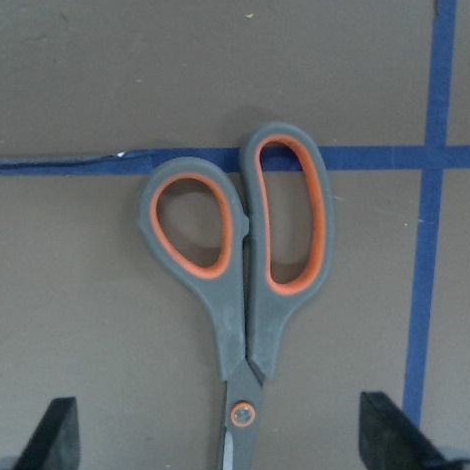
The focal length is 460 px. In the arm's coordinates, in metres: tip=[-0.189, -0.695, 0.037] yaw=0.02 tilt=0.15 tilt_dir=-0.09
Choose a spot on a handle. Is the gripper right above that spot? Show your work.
Handle: pixel (275, 300)
Going straight down, the gripper lands at: (196, 362)
Offset right in the picture ≈ 0.032 m
Offset up in the picture ≈ 0.027 m
Picture right, in the arm's axes = (cos(yaw), sin(yaw)) = (cos(0.02), sin(0.02)) = (1.000, 0.020)
Picture up, in the arm's axes = (-sin(yaw), cos(yaw)) = (-0.020, 1.000)
Move = offset right × picture right + offset up × picture up = 0.032 × (1.000, 0.020) + 0.027 × (-0.020, 1.000) = (0.031, 0.028) m
Target = tip + move = (-0.189, -0.695) + (0.031, 0.028) = (-0.158, -0.667) m
Length of the move = √(0.031² + 0.028²) = 0.042 m
Lined up (within 0.02 m)? 0.042 ≥ 0.02, so no
